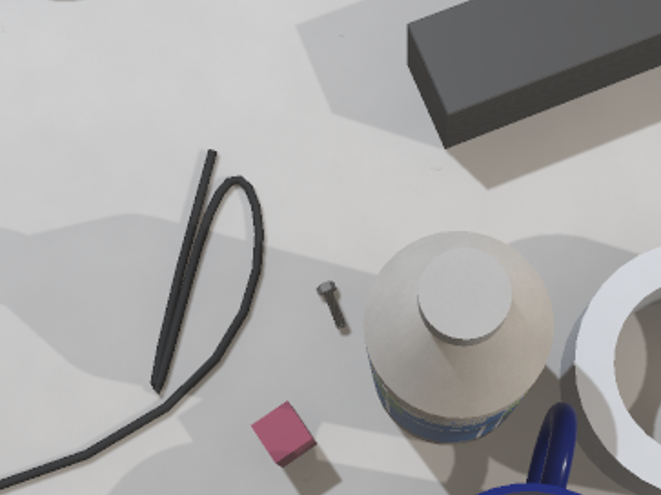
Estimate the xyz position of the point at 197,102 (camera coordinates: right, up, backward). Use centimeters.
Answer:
(-6.4, 7.0, -54.0)

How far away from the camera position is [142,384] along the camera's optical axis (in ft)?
1.657

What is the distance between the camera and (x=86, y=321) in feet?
1.689

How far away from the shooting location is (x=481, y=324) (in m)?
0.342

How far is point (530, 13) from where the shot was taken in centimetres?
49.2

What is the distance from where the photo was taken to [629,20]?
0.488m

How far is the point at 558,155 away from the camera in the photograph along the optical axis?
520 mm

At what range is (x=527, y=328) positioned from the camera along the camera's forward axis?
0.373 m

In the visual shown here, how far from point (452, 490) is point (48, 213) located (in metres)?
0.230

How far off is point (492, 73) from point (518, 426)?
0.160 meters

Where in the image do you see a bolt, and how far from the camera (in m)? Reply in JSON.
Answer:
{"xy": [332, 303], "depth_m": 0.503}

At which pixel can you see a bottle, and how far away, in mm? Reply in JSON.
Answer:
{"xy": [454, 339], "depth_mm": 344}

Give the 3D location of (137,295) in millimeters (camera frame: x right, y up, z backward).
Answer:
(-89, -23, -516)

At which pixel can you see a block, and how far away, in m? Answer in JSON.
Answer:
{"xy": [284, 434], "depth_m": 0.466}

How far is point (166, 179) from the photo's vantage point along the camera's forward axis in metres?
0.531
